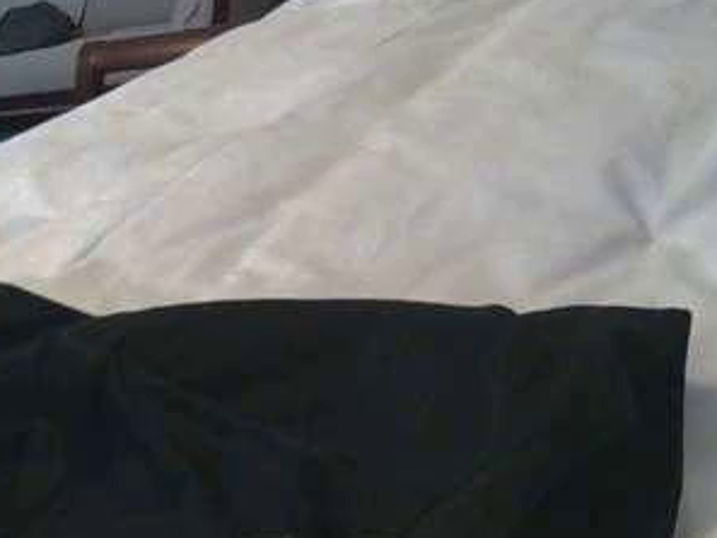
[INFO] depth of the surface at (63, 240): 61.2 centimeters
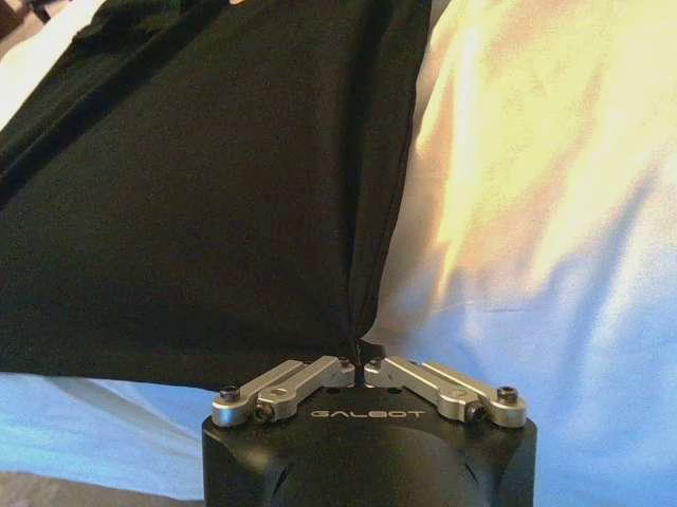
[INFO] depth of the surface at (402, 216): 23.9 centimeters
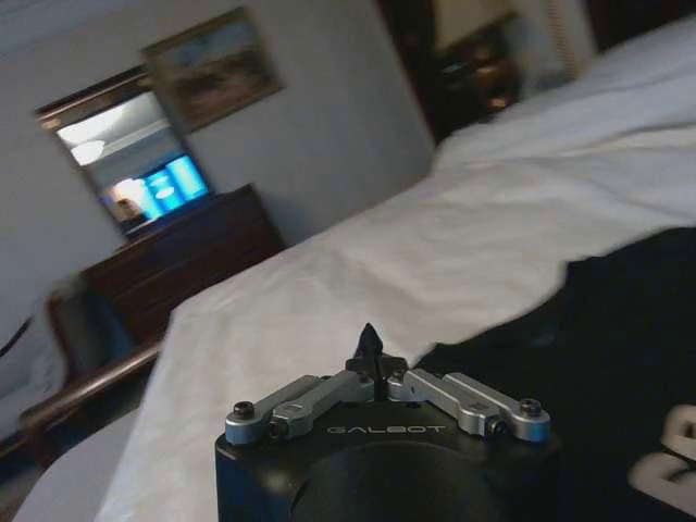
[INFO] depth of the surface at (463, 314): 50.4 centimeters
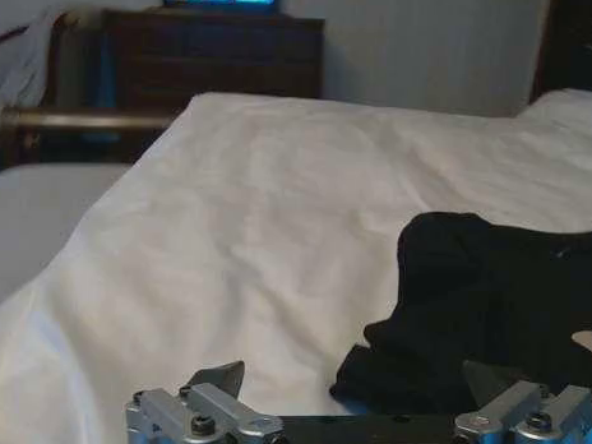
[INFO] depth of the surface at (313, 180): 72.0 centimeters
